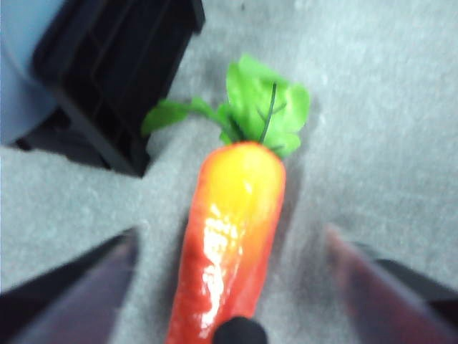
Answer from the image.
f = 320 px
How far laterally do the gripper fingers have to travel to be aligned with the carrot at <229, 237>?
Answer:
0.2 centimetres left.
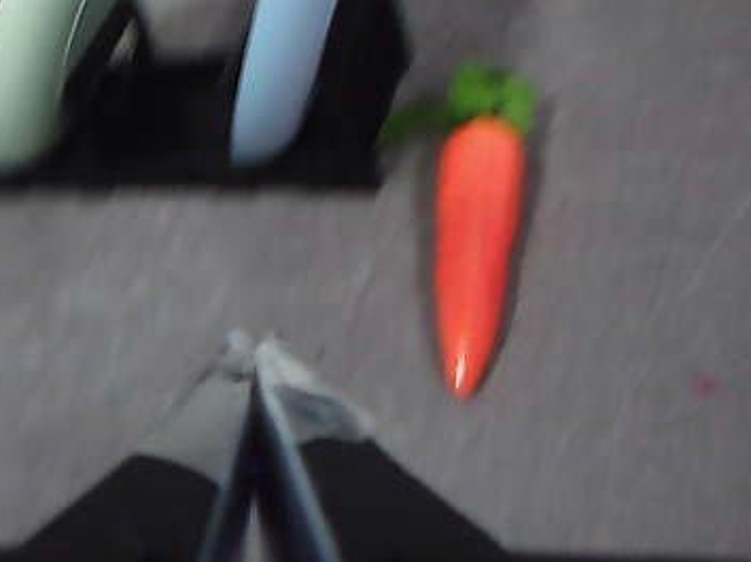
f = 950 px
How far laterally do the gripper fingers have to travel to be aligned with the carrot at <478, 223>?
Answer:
10.0 centimetres right.
